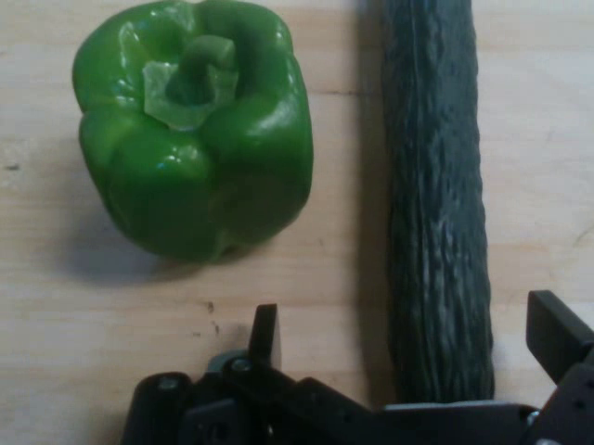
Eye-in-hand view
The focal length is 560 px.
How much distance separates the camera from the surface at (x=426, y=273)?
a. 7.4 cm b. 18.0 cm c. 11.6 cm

b

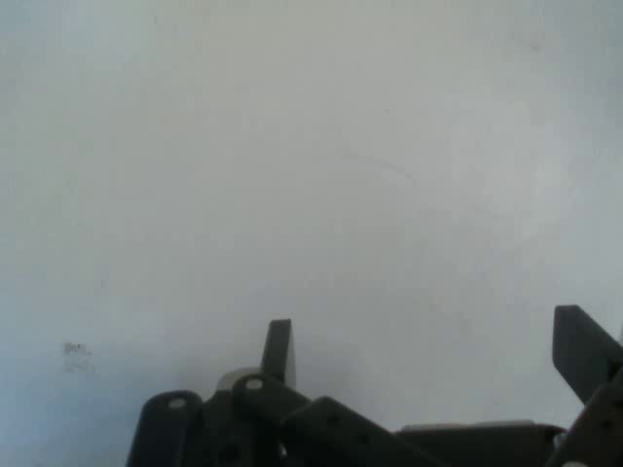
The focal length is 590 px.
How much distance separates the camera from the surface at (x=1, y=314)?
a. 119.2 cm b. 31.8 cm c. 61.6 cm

b

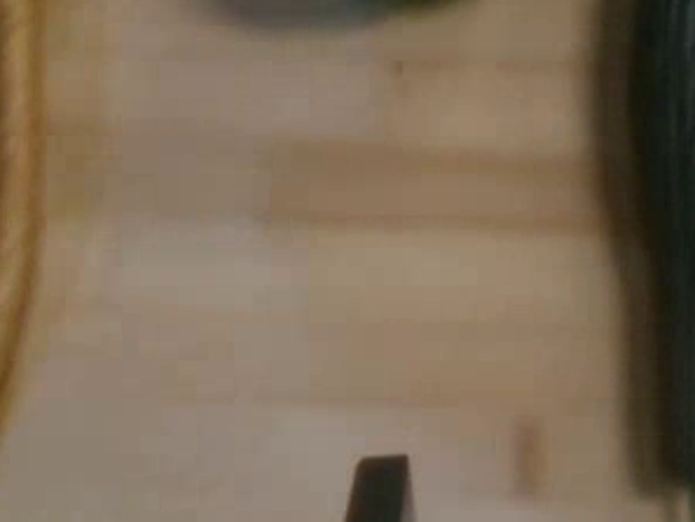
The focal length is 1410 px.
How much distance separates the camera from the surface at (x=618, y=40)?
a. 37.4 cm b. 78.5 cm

a

